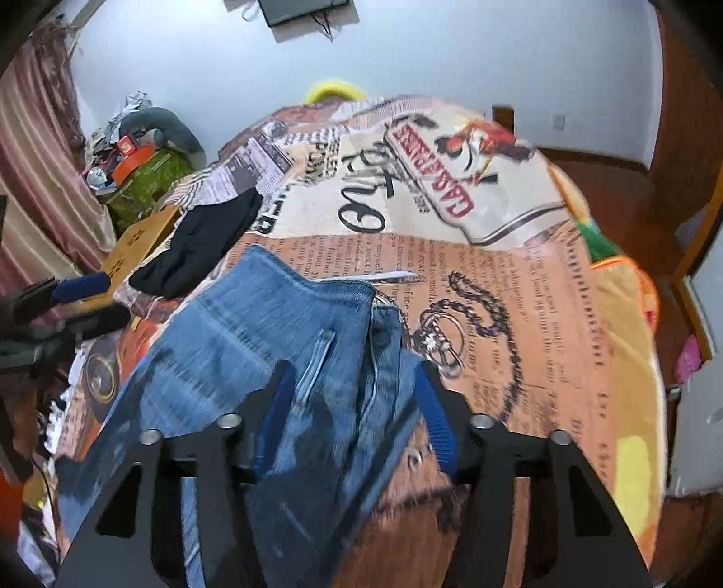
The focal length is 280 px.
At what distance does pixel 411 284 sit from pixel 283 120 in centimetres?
61.0

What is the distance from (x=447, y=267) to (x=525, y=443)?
8.75 inches

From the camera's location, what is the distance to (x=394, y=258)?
278 millimetres

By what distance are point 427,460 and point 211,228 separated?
50.5 centimetres

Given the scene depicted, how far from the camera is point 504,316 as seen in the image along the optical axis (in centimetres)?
22.2

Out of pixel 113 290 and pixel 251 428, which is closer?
pixel 251 428

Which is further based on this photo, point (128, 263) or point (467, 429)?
point (128, 263)

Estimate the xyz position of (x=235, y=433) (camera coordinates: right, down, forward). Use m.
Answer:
(-0.033, 0.038, 0.067)

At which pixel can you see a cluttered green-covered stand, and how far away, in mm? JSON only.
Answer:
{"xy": [136, 172], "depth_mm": 1053}

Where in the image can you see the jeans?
(252,344)

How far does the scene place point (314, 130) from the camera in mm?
547

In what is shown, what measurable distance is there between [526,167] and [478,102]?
123.8cm

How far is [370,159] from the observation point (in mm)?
439

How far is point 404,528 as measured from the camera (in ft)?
0.406

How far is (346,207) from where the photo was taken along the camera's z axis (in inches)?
12.78

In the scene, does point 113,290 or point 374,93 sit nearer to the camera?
point 113,290

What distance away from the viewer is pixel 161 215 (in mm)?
741

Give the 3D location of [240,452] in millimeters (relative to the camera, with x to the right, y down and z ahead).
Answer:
(-30, 41, 63)

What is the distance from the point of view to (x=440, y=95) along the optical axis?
42.86 inches
